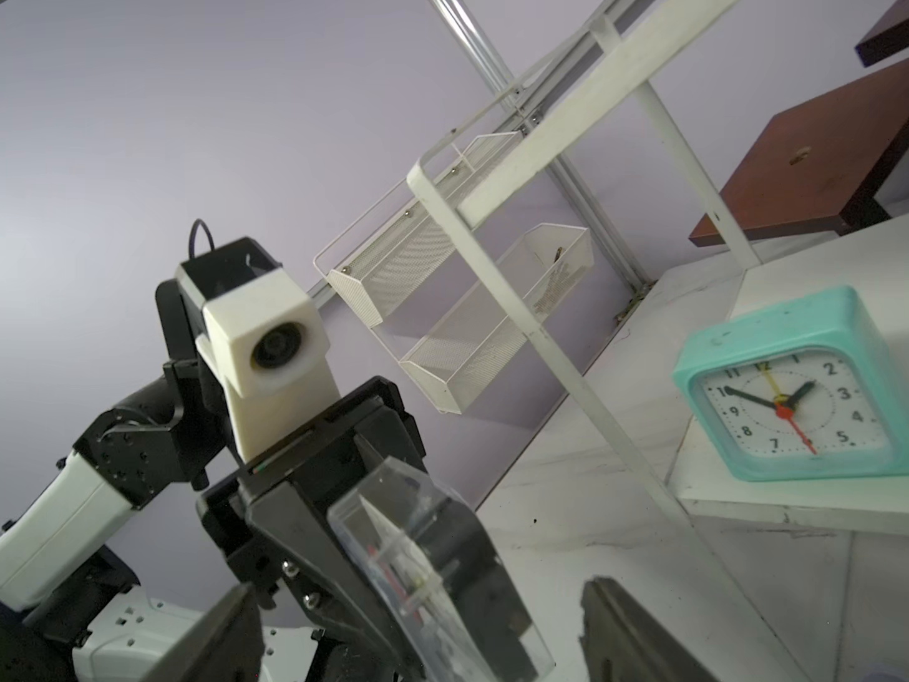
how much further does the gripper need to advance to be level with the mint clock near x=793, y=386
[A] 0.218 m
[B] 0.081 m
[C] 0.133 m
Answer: B
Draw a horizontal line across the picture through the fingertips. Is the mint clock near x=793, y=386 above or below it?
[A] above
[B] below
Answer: A
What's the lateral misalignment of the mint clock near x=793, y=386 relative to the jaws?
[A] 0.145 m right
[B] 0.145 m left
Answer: A
